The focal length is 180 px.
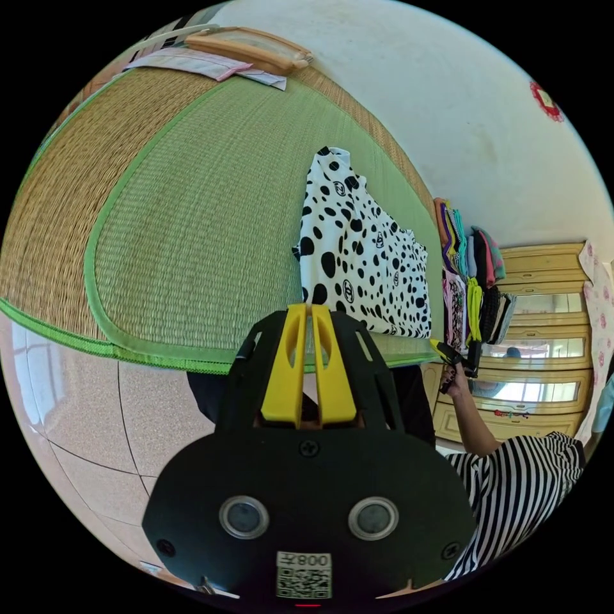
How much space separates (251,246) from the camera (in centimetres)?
30.2

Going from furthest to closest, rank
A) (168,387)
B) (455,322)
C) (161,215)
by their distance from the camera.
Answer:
(455,322)
(168,387)
(161,215)

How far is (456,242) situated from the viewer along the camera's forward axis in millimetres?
1224

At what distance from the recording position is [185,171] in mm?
215

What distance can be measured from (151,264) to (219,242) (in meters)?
0.116

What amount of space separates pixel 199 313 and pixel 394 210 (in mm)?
857

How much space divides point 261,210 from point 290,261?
119mm

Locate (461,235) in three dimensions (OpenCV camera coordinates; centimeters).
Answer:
(140.1, -70.0, 119.4)

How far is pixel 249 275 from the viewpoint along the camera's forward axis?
0.298 metres

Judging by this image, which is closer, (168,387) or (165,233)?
(165,233)

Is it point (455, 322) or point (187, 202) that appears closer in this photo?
point (187, 202)

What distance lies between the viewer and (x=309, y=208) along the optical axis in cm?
34.6

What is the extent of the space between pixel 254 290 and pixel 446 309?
4.964 ft

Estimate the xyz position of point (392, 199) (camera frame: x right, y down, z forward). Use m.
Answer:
(0.393, -0.527, 0.689)

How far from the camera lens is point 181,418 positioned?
0.837 m

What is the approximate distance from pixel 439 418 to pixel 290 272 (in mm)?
3036

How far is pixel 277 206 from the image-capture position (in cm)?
33.6

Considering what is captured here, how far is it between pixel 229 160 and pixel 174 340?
35.2 centimetres

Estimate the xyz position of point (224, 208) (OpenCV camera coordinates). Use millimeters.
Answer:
(-150, -185, 268)

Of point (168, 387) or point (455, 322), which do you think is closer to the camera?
point (168, 387)

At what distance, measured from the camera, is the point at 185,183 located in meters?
0.220

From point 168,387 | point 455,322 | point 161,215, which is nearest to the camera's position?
point 161,215

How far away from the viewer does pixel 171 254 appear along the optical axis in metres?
0.218
